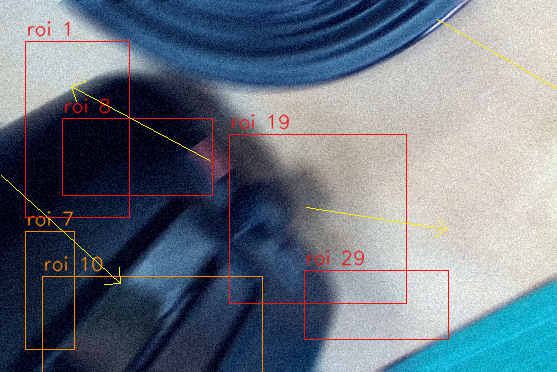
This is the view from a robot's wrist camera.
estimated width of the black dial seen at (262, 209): 0.038 meters.
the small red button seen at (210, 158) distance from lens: 0.244 meters.
